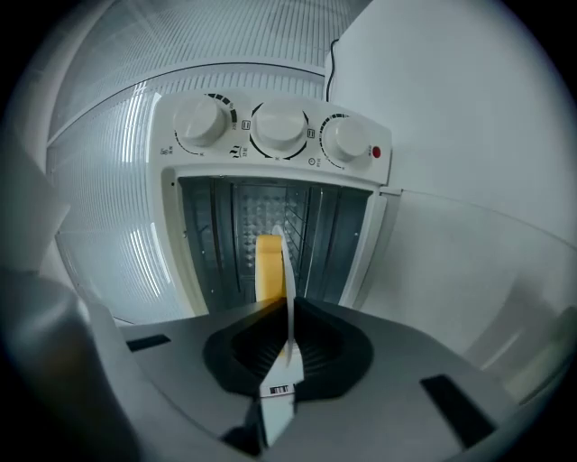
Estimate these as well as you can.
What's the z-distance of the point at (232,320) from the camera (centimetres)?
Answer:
About 6 cm from the camera.
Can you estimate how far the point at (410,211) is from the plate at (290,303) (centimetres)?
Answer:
I get 14 cm.
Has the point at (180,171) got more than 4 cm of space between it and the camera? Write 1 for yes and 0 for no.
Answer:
1
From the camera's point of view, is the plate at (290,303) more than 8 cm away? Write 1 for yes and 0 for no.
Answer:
1
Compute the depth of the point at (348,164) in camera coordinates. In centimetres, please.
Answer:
Looks like 12 cm.
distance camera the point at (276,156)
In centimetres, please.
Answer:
It's roughly 11 cm from the lens.
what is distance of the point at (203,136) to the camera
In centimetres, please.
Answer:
I'd estimate 8 cm.
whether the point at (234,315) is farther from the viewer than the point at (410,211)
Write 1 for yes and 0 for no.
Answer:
0
